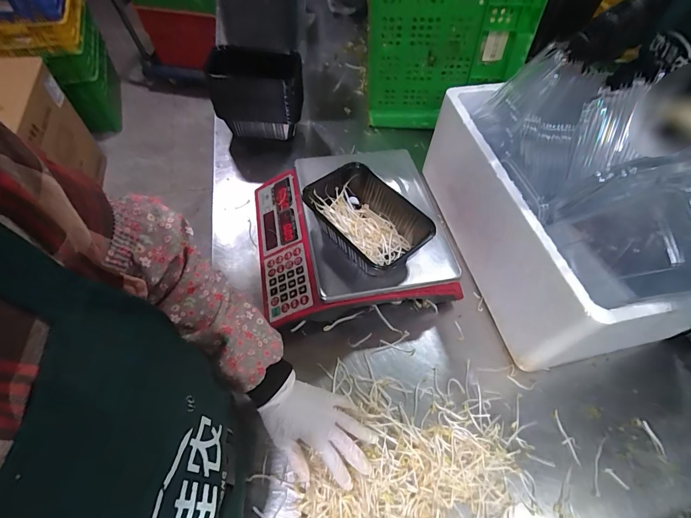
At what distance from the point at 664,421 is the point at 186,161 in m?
2.165

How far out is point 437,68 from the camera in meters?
0.779

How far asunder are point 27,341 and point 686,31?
1.488 meters

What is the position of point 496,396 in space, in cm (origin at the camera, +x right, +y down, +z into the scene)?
(23.3, 21.2, 54.9)

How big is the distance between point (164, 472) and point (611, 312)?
18.98 inches

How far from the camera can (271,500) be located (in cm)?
46.2

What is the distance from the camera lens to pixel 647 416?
546 mm

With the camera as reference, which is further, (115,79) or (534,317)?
(115,79)

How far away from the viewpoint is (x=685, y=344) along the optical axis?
61.6cm

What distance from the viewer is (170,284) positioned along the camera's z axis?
392 mm

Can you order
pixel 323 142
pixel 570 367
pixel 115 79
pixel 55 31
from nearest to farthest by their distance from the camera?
pixel 570 367 < pixel 323 142 < pixel 55 31 < pixel 115 79

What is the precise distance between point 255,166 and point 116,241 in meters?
0.520

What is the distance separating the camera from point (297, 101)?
0.751 m

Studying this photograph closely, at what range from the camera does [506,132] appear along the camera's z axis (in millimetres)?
562

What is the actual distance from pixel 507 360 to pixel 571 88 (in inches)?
16.89

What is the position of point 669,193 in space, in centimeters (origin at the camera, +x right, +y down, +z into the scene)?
(37.2, -7.5, 40.6)

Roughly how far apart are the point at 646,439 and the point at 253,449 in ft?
1.893

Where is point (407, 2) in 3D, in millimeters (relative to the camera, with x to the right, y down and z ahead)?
(115, -474, 664)

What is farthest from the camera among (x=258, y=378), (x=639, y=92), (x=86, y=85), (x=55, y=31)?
(x=86, y=85)

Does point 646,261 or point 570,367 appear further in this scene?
point 570,367

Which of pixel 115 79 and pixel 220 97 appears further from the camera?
pixel 115 79

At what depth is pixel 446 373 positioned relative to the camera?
566 mm

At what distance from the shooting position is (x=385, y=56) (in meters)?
0.743
